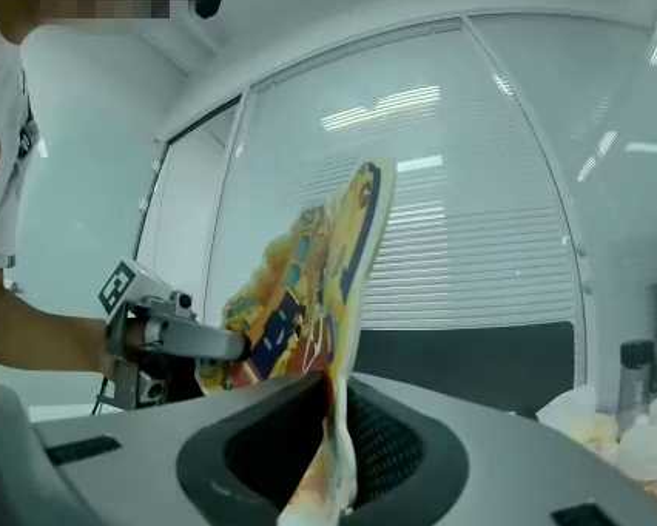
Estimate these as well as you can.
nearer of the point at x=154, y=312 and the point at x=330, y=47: The point at x=154, y=312
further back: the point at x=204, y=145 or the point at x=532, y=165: The point at x=204, y=145
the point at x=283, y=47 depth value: 120.6 centimetres
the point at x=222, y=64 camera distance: 154.1 centimetres
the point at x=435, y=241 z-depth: 59.7 centimetres
